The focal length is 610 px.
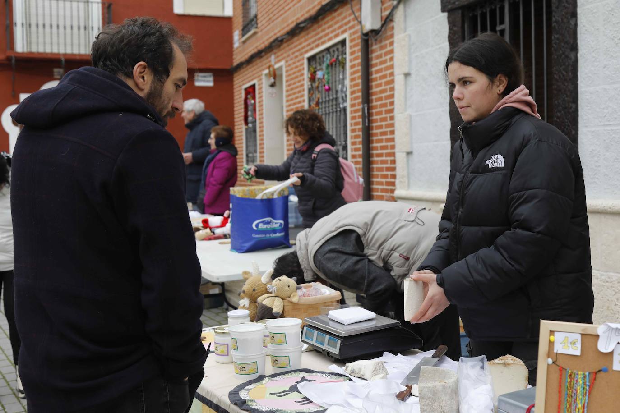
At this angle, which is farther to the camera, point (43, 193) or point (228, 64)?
point (228, 64)

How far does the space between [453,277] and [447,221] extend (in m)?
0.46

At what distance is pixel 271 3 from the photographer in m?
10.0

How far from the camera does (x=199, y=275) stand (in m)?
1.42

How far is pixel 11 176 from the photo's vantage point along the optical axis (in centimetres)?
147

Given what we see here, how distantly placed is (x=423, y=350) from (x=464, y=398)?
1.25 m

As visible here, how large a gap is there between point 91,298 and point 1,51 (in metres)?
14.9

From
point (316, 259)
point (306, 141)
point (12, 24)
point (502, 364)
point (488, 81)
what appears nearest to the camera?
point (502, 364)

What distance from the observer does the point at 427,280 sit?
6.43 ft

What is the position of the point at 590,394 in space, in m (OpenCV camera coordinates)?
(0.59, 0.39, 1.29)

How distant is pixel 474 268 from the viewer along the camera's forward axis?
186 centimetres

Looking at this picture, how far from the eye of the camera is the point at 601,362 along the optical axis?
1.29 metres

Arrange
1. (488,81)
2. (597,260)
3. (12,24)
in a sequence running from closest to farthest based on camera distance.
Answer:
(488,81) → (597,260) → (12,24)

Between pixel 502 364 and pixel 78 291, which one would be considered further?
pixel 502 364

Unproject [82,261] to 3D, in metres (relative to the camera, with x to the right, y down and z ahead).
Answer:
(-0.49, 0.12, 1.33)

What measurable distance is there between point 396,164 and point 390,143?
0.29 metres

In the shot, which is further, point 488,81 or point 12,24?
point 12,24

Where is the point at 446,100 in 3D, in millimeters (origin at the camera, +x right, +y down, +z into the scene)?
(1182, -920, 5324)

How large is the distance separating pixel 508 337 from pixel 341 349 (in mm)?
556

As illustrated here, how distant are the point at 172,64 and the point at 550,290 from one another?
1286mm

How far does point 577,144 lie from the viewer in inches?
161

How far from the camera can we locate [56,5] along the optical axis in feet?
47.6

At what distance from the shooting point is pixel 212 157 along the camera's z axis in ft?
21.0
